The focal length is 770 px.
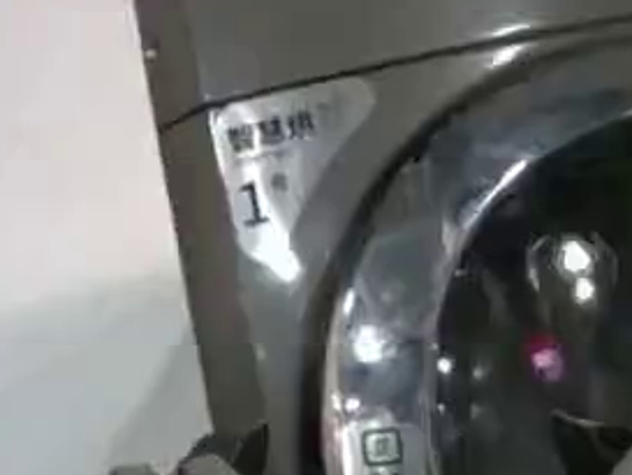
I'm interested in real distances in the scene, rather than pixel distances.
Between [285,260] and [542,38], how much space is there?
0.913 ft

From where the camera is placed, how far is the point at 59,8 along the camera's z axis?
1.479 meters

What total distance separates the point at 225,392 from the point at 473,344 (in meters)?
0.178

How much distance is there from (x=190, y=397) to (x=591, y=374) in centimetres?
87.1

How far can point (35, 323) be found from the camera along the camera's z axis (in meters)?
1.322

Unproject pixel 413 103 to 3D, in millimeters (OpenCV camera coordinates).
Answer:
(74, -101, 574)

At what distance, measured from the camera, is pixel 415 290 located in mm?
509

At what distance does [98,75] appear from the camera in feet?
4.745

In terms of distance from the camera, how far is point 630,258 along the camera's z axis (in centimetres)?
56.8

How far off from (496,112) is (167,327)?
91.2 cm

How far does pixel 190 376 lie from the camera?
1.314 m

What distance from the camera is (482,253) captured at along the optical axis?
0.533 metres

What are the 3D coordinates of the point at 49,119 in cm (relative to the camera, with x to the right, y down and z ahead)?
(-47.5, -21.2, 142.0)

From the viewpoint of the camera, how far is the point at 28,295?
4.379 feet

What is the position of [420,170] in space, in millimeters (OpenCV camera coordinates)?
(74, -47, 534)

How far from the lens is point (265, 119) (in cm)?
56.4

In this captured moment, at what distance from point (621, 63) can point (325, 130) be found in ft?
0.732

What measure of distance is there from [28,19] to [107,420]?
0.753 m

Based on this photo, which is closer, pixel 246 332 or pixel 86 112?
pixel 246 332

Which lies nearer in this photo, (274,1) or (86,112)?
(274,1)
